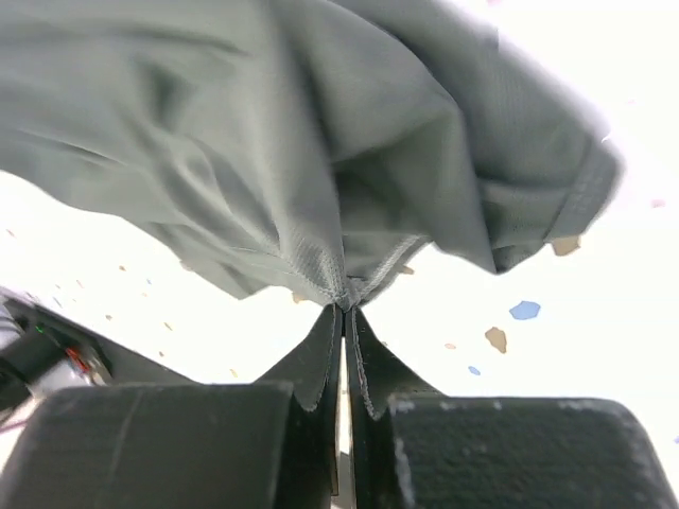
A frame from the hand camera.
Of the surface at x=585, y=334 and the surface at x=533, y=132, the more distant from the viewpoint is the surface at x=585, y=334.
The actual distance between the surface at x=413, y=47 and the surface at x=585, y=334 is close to 14.7 cm.
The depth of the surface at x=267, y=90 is 16.3 cm.
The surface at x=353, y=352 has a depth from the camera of 9.7 cm.
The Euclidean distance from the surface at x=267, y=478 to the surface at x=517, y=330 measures 20.0 cm.
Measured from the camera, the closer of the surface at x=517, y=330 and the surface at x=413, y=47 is the surface at x=413, y=47.
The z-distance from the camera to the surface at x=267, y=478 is 3.0 cm.
